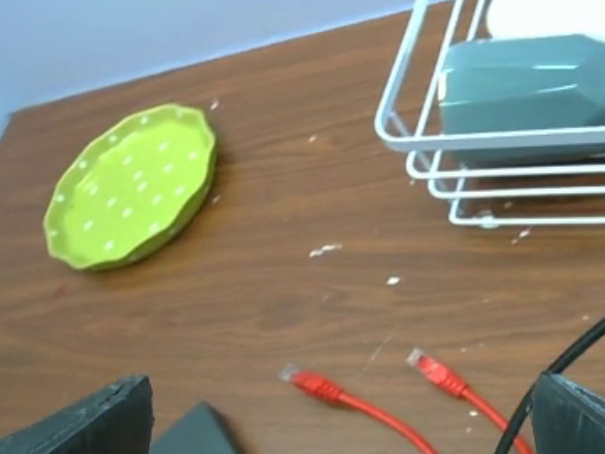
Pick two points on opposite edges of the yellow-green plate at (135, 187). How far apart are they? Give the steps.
True size ~ 19.3 cm
Edges: (61, 260), (204, 117)
Apparent size = sqrt((204 - 61)**2 + (260 - 117)**2) = 202 px
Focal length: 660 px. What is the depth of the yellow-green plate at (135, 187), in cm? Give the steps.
Distance = focal length * true size / apparent size = 660 * 19.3 / 202 = 63.1 cm
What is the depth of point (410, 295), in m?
0.47
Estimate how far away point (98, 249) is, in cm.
62.2
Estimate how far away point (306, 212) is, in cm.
54.7
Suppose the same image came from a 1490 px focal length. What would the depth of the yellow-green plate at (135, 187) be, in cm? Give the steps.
Distance = focal length * true size / apparent size = 1490 * 19.3 / 202 = 142.4 cm
